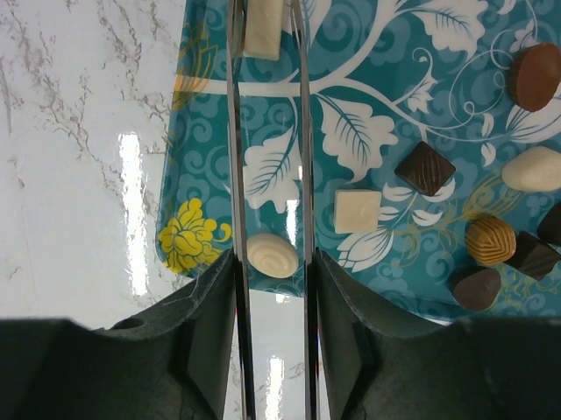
**With the white bar chocolate near column 262, row 34 as the fixed target, is the dark diamond near column 426, row 167 moved down or up in the image?
(A) down (B) up**
(B) up

**Is the end effector offset to the right relative to the white square near column 356, row 211?
(A) Yes (B) No**
(B) No

**In the camera view, which way is the dark diamond near column 426, row 167 from the white bar chocolate near column 262, row 34: left or right?
(A) left (B) right**
(B) right

